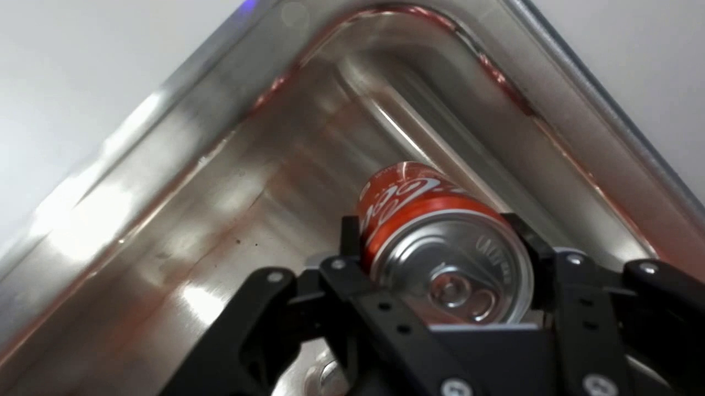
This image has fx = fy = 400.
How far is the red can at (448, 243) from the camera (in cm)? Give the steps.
Physical span ≈ 4.2 cm
Opposite edges: (412, 297), (479, 199)
Span in pixels = sqrt((479 - 412)^2 + (297 - 199)^2) = 119 px
Depth = focal length * physical span / span in pixels = 400 * 4.2 / 119 = 14.1 cm
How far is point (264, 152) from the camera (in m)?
0.28
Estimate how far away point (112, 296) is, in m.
0.28
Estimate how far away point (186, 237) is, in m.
0.28
